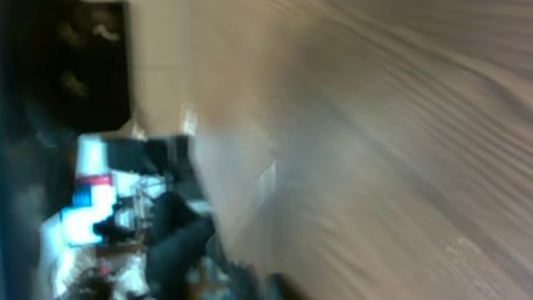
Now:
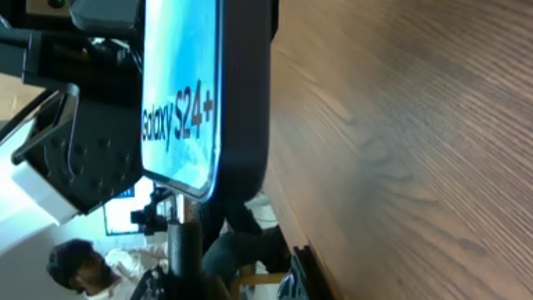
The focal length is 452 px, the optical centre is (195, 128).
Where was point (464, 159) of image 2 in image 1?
[356, 197]
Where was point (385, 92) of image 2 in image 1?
[300, 131]
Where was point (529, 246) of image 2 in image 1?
[400, 275]
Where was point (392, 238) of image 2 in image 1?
[308, 259]
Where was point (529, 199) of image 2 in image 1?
[399, 236]
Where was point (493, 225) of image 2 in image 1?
[376, 255]
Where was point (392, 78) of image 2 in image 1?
[304, 119]
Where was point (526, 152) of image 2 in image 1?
[396, 197]
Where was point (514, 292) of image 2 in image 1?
out of view
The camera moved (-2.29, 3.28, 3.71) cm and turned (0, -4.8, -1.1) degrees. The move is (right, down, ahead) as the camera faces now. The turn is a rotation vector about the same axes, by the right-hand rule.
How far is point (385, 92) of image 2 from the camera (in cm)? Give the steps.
Same point in image 1: (300, 131)
Lens distortion: small
Without the rotation = (300, 131) rotated by (0, 4.8, 1.1) degrees = (341, 134)
Disparity in x = 341 - 385 = -44 px
Pixels from centre = 341 - 195 = 146 px
Depth = (focal length · move right - pixels from centre · move ahead) / disparity = (452 · (-2.29) - 146 · 3.71) / (-44) = (-1035.08 - 541.66) / (-44) = -1576.74 / (-44) = 35.8 cm
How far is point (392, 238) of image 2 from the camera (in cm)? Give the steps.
Same point in image 1: (308, 259)
Lens distortion: small
Without the rotation = (308, 259) rotated by (0, 4.8, 1.1) degrees = (347, 265)
Disparity in x = 347 - 392 = -45 px
Pixels from centre = 347 - 195 = 152 px
Depth = (focal length · move right - pixels from centre · move ahead) / disparity = (452 · (-2.29) - 152 · 3.71) / (-45) = (-1035.08 - 563.92) / (-45) = -1599 / (-45) = 35.5 cm
